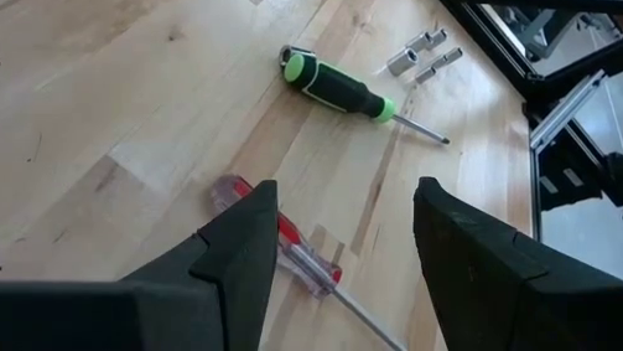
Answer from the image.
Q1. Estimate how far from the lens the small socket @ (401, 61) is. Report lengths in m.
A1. About 0.419 metres.

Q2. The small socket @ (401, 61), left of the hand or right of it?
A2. Hmm, right.

